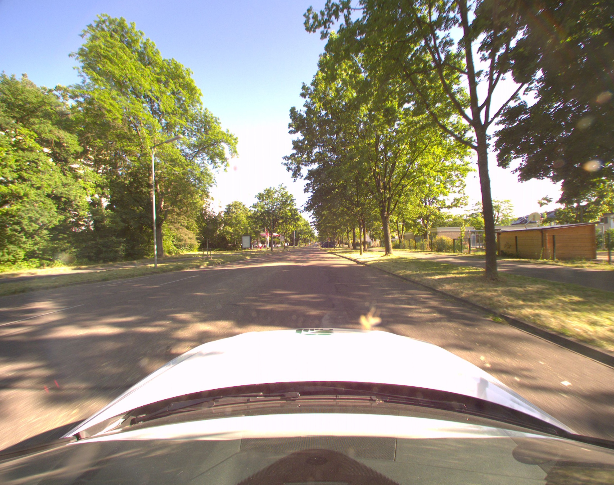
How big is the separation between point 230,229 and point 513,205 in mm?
76382

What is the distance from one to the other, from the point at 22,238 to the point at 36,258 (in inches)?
129

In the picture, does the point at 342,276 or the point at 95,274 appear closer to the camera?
the point at 342,276

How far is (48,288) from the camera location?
995cm

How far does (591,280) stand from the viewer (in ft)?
23.6

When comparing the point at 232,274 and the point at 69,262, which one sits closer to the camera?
the point at 232,274

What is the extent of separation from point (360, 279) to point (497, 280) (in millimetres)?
4485

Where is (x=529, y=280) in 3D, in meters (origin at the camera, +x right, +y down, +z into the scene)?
(6.94, 1.24, 7.29)

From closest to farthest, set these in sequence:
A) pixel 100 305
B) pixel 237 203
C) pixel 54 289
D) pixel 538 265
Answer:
1. pixel 100 305
2. pixel 54 289
3. pixel 538 265
4. pixel 237 203

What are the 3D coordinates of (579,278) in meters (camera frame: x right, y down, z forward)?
(8.83, 1.23, 7.58)

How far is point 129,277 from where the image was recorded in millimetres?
13113

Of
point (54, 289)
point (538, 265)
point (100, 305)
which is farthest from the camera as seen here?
point (538, 265)

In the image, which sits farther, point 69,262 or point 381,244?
point 381,244

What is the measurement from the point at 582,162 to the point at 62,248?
32.5 meters

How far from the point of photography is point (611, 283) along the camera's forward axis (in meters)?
6.79

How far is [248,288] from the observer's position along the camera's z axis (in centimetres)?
787

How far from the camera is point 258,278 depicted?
32.5 feet

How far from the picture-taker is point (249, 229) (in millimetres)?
62558

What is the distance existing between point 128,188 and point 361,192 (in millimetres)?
23327

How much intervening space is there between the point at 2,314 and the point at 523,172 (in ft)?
67.0

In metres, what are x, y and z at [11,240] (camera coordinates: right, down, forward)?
(-18.59, -0.07, 14.26)

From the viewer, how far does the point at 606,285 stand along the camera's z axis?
6569 mm

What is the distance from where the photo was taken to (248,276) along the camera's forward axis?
35.0 feet
